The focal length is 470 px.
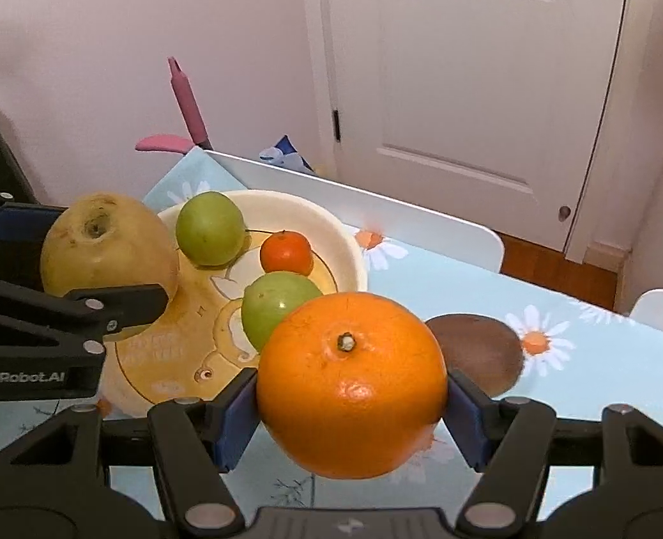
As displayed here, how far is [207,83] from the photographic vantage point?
1.008 meters

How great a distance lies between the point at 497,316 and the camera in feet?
1.019

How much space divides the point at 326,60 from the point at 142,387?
1.221 metres

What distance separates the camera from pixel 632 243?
3.857 ft

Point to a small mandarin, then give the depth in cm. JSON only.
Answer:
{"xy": [286, 252], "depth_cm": 32.6}

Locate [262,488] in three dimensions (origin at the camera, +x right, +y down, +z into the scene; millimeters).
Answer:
(-40, 123, 247)

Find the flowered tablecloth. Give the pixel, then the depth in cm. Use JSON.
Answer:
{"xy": [630, 358], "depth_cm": 27.2}

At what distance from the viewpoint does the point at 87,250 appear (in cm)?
18.4

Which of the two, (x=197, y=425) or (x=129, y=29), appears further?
(x=129, y=29)

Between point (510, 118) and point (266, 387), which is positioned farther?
point (510, 118)

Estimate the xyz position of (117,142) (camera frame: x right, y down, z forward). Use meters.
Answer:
(-0.421, -0.247, 0.847)

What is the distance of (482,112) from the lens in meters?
1.170

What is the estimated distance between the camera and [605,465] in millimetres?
65

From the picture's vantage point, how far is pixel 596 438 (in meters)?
0.080

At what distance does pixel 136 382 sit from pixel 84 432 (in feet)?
0.770

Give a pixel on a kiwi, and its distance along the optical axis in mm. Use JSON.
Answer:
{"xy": [480, 355], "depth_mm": 260}

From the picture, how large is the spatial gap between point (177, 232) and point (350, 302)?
247mm

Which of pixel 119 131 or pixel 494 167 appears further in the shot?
pixel 494 167

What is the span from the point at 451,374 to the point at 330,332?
0.118 ft

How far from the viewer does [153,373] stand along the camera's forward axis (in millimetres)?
297
